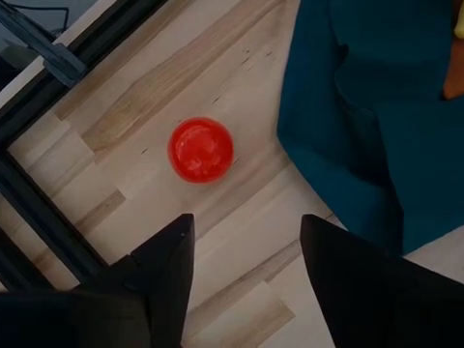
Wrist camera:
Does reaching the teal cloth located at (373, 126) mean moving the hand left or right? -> Right.
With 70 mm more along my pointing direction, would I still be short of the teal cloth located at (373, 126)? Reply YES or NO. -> YES.
